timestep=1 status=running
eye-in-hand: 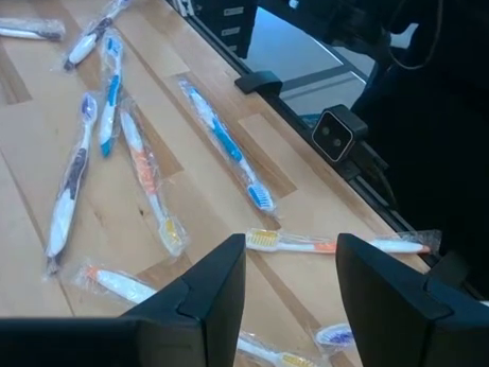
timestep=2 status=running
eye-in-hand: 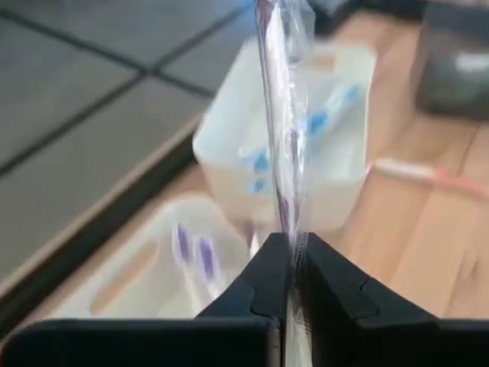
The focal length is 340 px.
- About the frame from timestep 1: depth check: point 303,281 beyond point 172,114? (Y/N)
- N.
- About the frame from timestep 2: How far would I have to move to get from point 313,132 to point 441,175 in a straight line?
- About 0.138 m.
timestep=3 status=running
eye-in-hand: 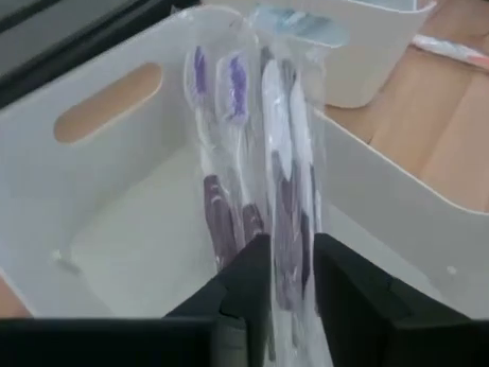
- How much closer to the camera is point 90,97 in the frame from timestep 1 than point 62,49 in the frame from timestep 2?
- 2.055 m.
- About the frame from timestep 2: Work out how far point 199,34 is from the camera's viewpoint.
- About 2.417 m.
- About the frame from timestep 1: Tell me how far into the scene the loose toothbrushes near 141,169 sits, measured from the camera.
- About 0.326 m.
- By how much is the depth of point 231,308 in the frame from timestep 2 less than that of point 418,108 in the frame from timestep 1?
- 0.291 m.
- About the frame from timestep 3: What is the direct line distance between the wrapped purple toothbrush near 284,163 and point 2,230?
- About 0.107 m.
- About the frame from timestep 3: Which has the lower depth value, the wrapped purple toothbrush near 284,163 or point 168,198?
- The wrapped purple toothbrush near 284,163.
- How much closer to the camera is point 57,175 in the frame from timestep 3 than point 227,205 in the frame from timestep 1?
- 0.162 m.
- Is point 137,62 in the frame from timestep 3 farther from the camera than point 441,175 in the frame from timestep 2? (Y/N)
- N.
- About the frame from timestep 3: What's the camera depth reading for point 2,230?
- About 0.131 m.
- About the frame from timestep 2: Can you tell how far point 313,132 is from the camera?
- About 0.323 m.
